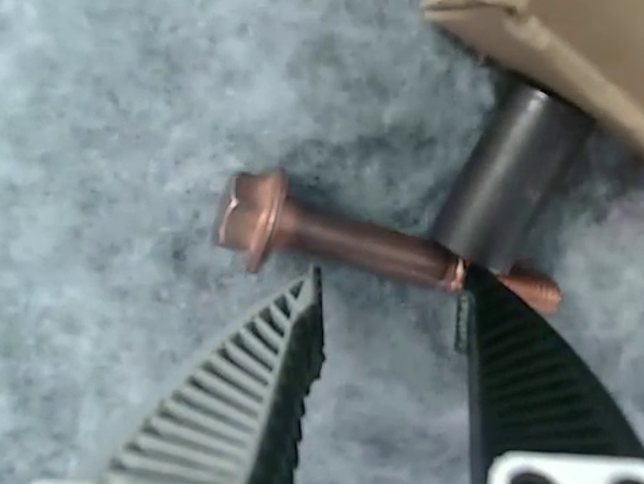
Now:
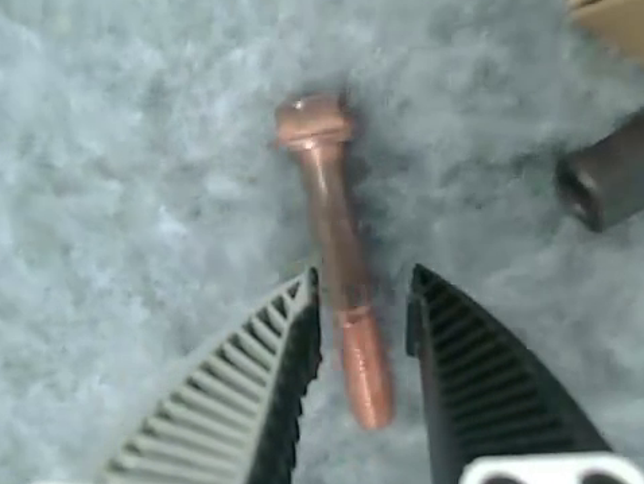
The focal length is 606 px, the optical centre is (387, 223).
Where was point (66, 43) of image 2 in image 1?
out of view
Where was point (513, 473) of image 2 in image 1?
on the gripper
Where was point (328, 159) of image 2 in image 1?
moved
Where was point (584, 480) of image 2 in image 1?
on the gripper
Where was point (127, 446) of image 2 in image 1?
on the gripper
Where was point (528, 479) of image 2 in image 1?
on the gripper
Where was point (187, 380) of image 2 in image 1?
on the gripper
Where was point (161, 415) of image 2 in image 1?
on the gripper
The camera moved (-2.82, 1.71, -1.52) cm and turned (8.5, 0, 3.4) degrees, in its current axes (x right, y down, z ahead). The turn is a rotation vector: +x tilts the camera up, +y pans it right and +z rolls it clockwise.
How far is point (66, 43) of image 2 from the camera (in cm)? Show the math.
In image 1: out of view, so can't triangulate
Depth ≈ 12.2 cm
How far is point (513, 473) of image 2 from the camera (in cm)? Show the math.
In image 1: it moves with the camera, so can't triangulate
Depth ≈ 7.5 cm
